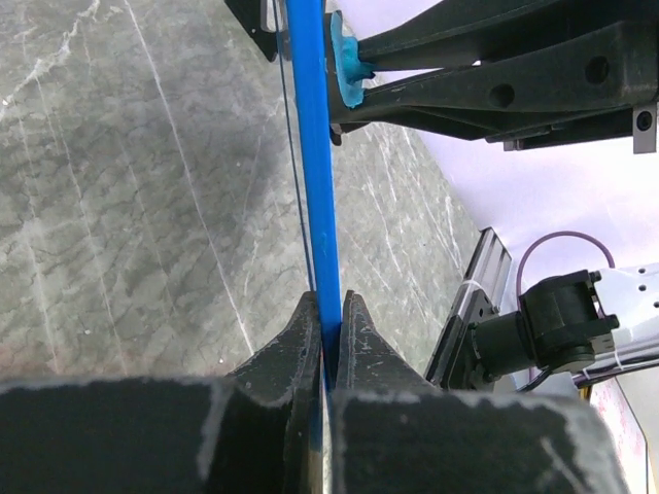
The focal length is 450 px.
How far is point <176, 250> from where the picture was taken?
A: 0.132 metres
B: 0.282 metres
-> B
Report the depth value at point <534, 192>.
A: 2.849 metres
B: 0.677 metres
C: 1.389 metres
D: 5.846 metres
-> B
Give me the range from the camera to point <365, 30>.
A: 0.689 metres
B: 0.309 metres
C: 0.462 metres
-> A
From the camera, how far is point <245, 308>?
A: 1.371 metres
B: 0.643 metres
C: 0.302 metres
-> C
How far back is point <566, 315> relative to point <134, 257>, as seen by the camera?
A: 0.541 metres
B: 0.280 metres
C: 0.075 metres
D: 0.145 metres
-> D
